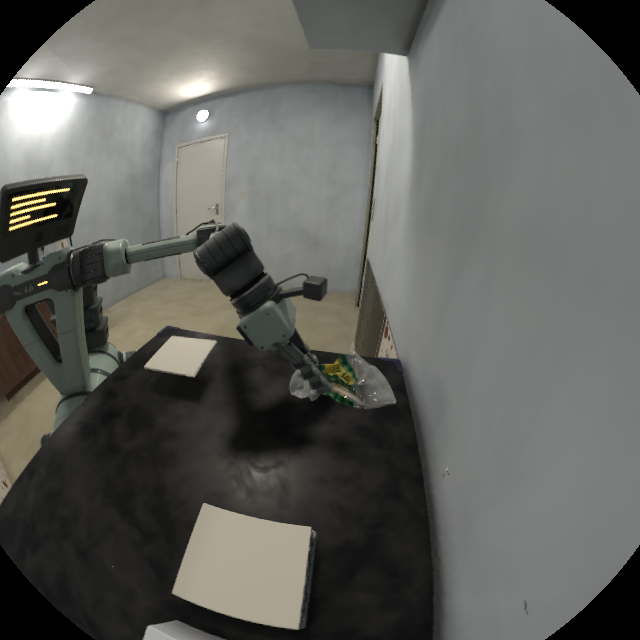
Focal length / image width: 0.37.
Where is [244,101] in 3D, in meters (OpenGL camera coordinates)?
(-0.949, 2.745, -1.946)

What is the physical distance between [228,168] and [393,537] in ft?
10.895

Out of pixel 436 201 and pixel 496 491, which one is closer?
pixel 496 491

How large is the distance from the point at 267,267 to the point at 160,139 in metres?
2.680

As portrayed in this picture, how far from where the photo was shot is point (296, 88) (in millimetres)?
1838

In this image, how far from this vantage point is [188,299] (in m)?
2.459

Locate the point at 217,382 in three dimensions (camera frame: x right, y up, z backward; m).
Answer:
(-0.183, -0.112, -0.384)

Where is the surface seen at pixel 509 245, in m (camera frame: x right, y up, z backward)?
(0.173, 0.068, -0.159)

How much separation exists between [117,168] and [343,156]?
278.3 centimetres

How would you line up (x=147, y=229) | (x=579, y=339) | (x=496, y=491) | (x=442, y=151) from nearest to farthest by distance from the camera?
(x=579, y=339) → (x=496, y=491) → (x=442, y=151) → (x=147, y=229)

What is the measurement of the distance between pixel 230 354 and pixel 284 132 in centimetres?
283.2

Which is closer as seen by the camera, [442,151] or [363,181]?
[442,151]

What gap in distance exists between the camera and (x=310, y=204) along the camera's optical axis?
2.514 m

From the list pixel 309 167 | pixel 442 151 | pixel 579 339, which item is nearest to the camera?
pixel 579 339

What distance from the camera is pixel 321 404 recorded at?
364 millimetres

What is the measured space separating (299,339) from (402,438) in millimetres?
217

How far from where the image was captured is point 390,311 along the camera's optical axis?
27.15 inches

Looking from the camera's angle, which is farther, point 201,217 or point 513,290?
point 201,217

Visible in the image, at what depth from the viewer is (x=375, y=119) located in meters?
1.653

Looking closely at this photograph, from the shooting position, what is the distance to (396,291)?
2.084ft

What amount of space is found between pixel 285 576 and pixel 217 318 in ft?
7.260

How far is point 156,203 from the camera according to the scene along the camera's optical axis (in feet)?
8.481

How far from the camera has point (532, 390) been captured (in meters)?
0.117
